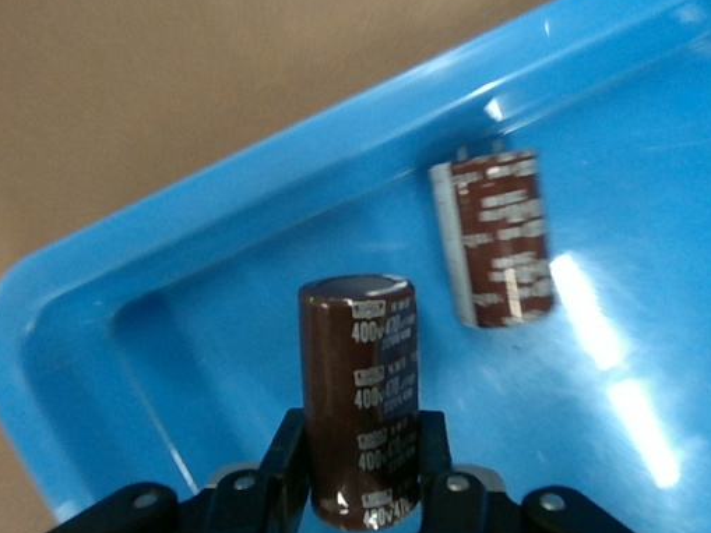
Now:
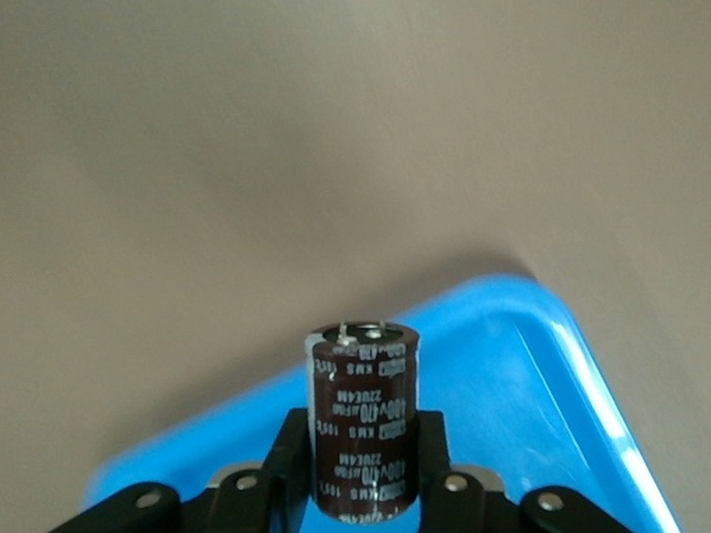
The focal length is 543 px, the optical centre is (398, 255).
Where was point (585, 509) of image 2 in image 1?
on the gripper
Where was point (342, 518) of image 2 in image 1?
moved
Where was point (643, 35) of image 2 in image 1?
out of view
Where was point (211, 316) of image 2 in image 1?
[208, 35]
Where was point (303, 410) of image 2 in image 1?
on the gripper
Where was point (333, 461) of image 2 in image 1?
moved
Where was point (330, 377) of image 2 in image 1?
moved
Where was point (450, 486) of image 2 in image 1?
on the gripper
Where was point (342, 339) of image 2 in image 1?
moved
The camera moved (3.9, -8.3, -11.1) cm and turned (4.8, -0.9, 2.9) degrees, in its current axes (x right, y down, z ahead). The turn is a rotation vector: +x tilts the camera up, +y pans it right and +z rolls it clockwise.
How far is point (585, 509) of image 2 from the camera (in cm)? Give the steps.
In image 1: it moves with the camera, so can't triangulate
Estimated depth ≈ 10.8 cm
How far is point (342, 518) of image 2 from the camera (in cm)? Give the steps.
In image 1: it moved, so can't triangulate
Estimated depth ≈ 13.8 cm
